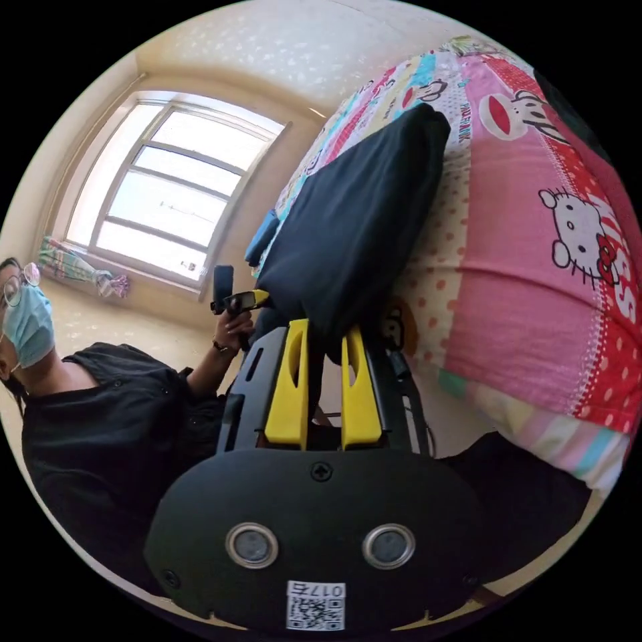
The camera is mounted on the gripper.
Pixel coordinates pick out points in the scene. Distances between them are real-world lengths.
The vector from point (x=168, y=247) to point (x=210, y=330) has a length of 0.877 metres.
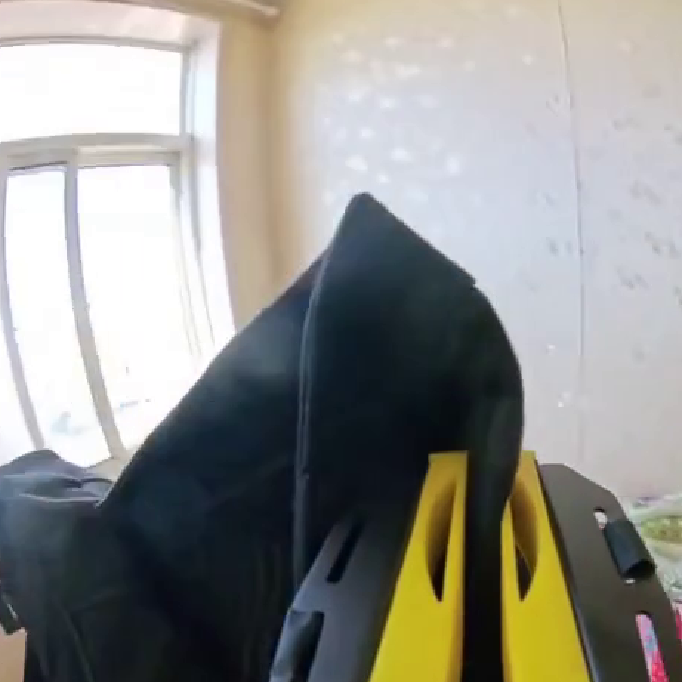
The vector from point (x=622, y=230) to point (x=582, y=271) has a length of 0.173 metres.
